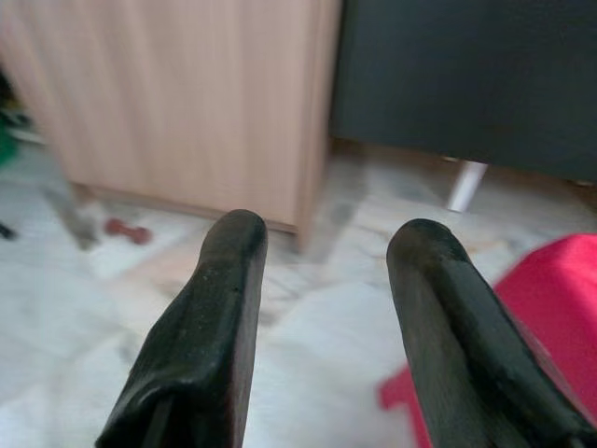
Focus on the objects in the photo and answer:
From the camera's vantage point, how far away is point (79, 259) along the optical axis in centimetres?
81.7

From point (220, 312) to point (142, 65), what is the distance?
2.167ft

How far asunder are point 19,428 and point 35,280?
1.006 feet

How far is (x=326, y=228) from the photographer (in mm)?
926

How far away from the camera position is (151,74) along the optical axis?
24.35 inches

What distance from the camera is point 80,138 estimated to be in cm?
76.1

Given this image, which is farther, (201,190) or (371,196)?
(371,196)

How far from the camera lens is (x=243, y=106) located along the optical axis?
62.9 centimetres

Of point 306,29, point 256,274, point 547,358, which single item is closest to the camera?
point 547,358

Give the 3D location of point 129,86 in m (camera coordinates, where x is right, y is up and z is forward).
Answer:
(-0.297, 0.237, 0.644)

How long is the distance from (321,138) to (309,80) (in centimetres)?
18.0

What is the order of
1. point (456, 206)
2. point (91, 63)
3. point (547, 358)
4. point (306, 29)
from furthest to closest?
point (456, 206), point (91, 63), point (306, 29), point (547, 358)

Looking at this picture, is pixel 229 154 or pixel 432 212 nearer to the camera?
pixel 229 154

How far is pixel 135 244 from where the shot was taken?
851 millimetres

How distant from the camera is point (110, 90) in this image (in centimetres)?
65.8

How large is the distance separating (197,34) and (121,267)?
50.9 cm

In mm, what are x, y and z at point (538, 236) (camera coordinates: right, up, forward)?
(602, -31, 954)

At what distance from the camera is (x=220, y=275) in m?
0.070

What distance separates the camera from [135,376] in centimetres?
5.9

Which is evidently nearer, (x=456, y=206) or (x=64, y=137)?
(x=64, y=137)

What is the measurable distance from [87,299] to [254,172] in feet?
1.409

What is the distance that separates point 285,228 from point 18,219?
0.633m

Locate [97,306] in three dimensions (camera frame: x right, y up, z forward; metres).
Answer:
(-0.411, -0.166, 0.755)
